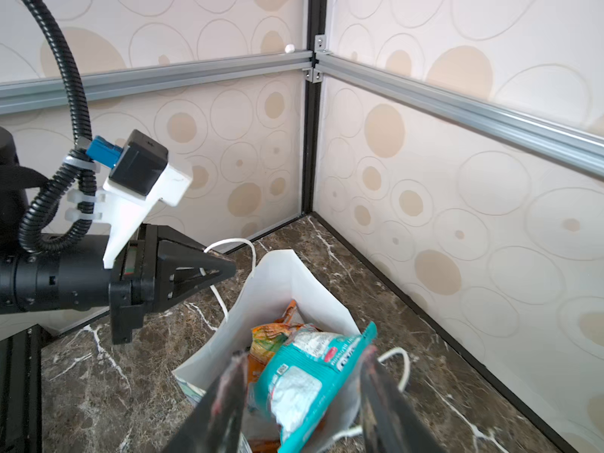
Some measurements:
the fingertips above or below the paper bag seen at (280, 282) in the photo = below
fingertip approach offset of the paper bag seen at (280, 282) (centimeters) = 24.7
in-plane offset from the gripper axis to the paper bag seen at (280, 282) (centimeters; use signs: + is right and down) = (-3.3, 15.7)
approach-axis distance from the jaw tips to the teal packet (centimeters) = 11.2
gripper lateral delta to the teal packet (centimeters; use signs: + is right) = 0.6
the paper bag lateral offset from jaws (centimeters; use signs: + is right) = -3.3
